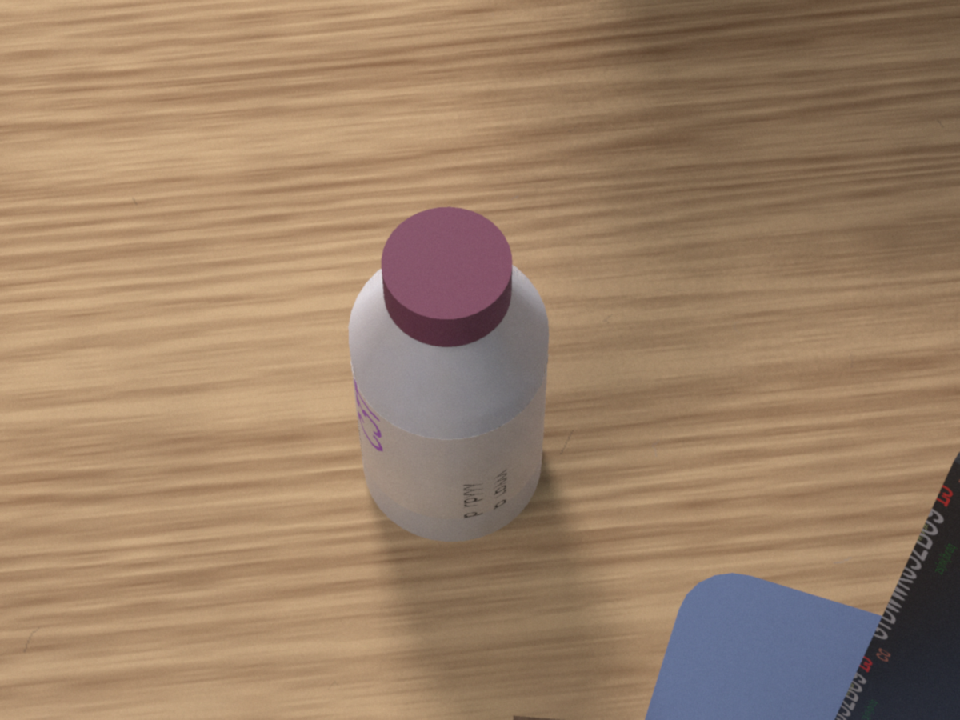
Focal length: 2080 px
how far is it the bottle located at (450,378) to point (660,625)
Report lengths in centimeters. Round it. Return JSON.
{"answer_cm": 10}
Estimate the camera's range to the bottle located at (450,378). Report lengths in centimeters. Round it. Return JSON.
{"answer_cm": 48}
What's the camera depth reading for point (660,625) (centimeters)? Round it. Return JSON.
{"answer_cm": 54}
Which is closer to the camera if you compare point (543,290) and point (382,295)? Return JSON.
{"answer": "point (382,295)"}
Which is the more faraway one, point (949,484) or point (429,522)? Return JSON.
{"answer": "point (429,522)"}
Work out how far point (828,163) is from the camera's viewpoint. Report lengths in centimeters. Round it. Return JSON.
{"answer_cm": 61}
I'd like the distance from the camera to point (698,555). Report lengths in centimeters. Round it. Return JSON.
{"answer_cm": 55}
